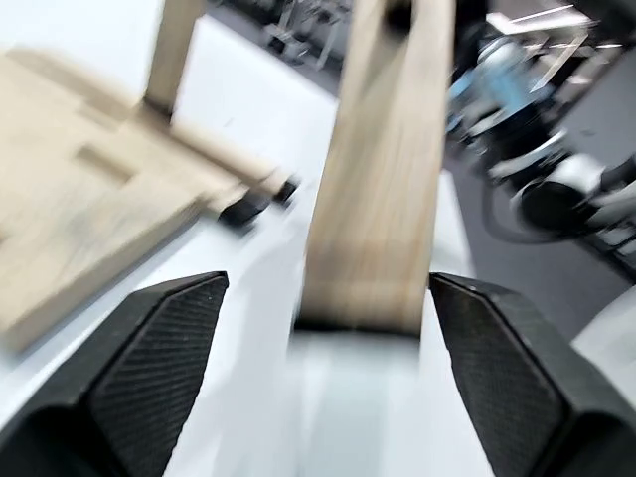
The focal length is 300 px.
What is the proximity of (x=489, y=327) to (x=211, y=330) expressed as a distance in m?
0.075

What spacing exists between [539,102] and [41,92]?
40.0cm

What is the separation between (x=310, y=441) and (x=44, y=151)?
0.216m

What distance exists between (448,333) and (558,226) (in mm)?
294

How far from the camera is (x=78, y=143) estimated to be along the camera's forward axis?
18.6 cm

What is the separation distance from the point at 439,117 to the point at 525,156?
0.250 metres

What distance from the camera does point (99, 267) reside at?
14.4 centimetres

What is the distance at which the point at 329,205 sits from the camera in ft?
0.313

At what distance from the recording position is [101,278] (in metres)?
0.149

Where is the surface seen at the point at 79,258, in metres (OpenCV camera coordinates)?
(-0.112, 0.000, 0.138)

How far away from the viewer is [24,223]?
137 mm

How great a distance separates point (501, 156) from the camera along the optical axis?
0.989 feet

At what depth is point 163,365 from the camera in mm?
64

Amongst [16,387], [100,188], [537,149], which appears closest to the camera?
[16,387]

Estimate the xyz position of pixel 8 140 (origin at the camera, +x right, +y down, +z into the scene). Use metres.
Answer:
(-0.174, -0.065, 0.162)

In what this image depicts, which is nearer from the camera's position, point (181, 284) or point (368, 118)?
point (181, 284)

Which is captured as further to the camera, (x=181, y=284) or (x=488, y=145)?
(x=488, y=145)

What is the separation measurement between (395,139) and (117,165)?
0.178 meters

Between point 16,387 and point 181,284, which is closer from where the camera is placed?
point 181,284

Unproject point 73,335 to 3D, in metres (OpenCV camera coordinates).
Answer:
(-0.113, 0.034, 0.135)

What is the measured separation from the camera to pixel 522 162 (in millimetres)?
295

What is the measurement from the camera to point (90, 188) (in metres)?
0.167

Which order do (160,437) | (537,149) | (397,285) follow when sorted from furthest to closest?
(537,149)
(397,285)
(160,437)
